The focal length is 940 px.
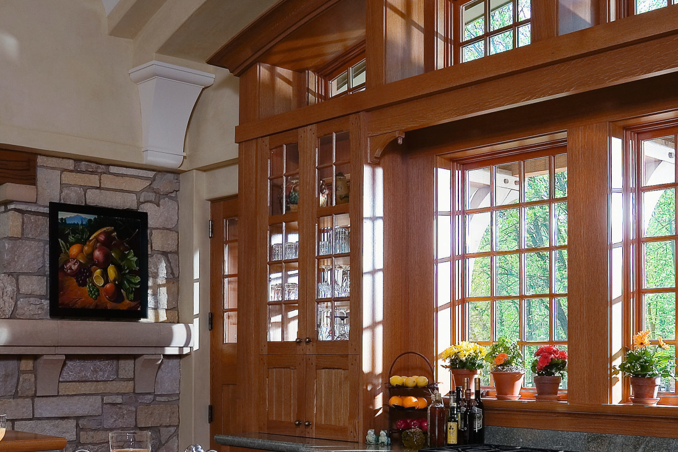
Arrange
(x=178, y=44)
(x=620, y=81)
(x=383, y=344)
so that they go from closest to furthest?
(x=620, y=81)
(x=383, y=344)
(x=178, y=44)

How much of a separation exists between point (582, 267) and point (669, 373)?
564 mm

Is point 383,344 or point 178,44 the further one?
point 178,44

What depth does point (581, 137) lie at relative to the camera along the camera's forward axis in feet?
13.4

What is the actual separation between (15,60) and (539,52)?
9.35ft

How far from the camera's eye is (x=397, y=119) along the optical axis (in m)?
4.50

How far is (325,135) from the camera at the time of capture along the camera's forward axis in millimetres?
4821

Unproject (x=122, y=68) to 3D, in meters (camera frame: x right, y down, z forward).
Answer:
(-1.29, -0.92, 5.69)

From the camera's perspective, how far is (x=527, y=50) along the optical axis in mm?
3990

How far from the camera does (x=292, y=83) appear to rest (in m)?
5.49

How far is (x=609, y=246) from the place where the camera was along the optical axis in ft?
13.0

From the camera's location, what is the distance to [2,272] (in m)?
5.16

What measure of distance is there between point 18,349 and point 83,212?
910 mm

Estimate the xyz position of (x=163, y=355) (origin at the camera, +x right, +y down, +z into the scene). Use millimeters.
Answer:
(-1093, 808, 5764)

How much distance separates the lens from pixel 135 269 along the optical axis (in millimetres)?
5658

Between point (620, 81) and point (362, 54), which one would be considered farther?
point (362, 54)

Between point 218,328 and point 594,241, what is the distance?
2.54 metres

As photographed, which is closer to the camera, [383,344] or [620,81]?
[620,81]

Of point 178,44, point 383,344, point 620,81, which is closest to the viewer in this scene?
point 620,81

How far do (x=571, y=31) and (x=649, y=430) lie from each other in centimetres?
165

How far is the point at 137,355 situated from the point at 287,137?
1670mm

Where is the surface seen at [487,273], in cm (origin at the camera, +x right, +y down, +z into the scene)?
(72, 24, 457)

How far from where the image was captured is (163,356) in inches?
228
